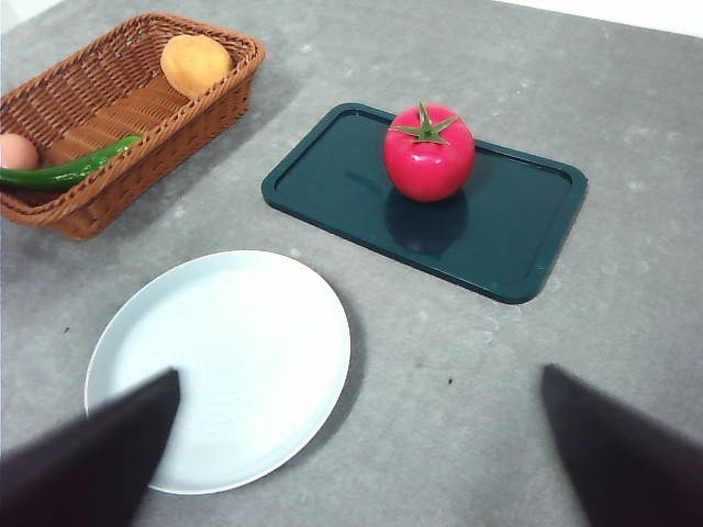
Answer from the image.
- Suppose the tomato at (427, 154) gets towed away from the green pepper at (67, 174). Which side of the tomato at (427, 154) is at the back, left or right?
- left
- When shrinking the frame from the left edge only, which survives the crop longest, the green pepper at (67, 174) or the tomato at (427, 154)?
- the tomato
